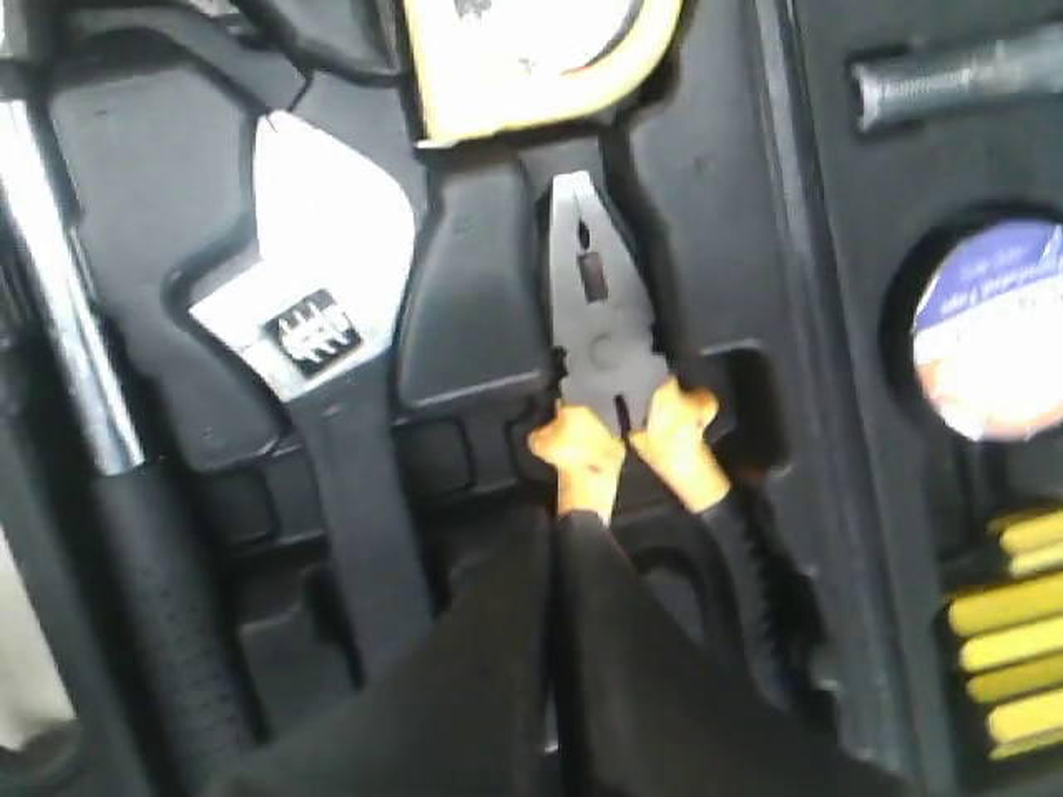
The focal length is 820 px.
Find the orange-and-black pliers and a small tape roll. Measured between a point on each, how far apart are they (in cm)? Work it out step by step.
Orange-and-black pliers: pixel (593, 332), depth ~ 19.2 cm
Small tape roll: pixel (992, 329), depth ~ 20.0 cm
Offset across the image ~ 9.7 cm
Depth offset = 20.0 - 19.2 = 0.8 cm
Straight-line distance = sqrt(offset across the image**2 + depth offset**2) = sqrt(9.7**2 + 0.8**2) = 9.7 cm
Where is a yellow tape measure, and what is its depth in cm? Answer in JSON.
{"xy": [532, 50], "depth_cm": 16.6}
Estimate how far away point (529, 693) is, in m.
0.071
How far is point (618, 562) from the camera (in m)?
0.099
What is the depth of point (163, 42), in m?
0.166
